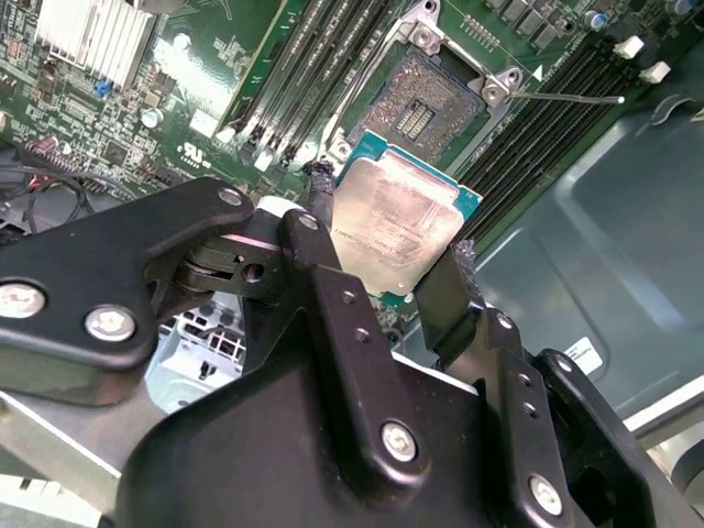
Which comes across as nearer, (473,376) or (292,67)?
(473,376)

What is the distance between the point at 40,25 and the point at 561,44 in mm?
255

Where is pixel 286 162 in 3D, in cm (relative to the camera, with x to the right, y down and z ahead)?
(-3.6, -5.7, 24.9)

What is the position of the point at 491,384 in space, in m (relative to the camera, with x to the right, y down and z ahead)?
(0.030, 0.026, 0.093)

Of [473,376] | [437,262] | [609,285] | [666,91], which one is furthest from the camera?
[666,91]

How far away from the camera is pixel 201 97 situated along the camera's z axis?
0.767ft

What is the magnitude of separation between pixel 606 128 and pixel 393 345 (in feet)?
0.64

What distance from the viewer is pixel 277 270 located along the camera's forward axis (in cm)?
10.6

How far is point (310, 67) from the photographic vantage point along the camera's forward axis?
22.1cm

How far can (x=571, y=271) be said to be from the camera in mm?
214

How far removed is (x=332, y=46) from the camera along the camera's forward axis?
0.709ft

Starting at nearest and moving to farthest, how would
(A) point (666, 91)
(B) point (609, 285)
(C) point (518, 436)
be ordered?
1. (C) point (518, 436)
2. (B) point (609, 285)
3. (A) point (666, 91)

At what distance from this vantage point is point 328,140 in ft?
0.79

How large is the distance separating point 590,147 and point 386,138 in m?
0.12

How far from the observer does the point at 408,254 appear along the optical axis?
15.0 cm

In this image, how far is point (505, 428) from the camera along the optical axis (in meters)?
0.08

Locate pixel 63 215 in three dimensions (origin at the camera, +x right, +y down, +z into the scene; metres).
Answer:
(-0.180, -0.029, 0.272)

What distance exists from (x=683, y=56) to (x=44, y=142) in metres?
0.35

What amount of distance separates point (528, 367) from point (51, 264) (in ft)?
0.31

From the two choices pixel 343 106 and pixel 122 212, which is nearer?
pixel 122 212

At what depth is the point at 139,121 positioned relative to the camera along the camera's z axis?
24.2cm

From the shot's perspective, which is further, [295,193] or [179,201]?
[295,193]

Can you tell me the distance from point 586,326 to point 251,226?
158mm
